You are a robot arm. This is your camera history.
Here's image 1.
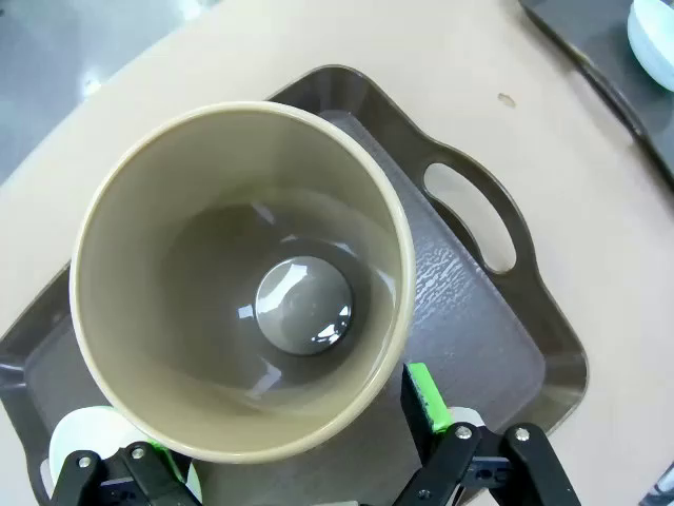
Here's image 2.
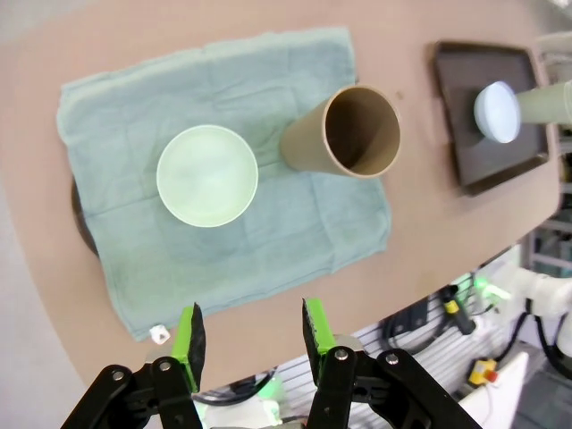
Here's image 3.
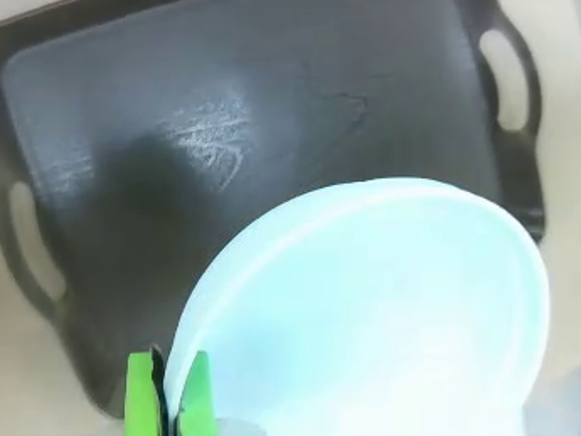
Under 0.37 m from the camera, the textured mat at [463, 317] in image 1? Yes.
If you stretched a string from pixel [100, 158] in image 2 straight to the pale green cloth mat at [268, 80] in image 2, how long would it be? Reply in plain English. Around 0.239 m, point to point.
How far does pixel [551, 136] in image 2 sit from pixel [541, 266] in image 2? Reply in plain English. I'd say 2.175 m.
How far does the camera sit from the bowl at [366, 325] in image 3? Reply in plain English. Roughly 0.165 m.
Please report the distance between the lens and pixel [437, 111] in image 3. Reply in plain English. The camera is 0.469 m from pixel [437, 111] in image 3.
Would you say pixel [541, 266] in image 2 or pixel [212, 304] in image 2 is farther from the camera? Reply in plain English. Pixel [541, 266] in image 2 is the more distant one.
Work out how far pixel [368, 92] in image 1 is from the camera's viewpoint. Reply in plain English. Estimated at 0.244 m.
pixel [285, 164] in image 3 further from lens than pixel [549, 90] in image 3 No.
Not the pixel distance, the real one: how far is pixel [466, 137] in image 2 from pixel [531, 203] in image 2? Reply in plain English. Approximately 0.309 m.
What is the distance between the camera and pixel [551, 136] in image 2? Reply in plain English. That's 0.635 m.
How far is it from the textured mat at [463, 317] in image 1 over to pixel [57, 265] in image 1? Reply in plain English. My estimate is 0.318 m.
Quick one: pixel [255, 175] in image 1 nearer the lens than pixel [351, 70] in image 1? Yes.
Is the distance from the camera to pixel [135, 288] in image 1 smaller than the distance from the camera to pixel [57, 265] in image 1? Yes.
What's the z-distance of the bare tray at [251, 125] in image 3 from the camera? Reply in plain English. Somewhere near 0.423 m.
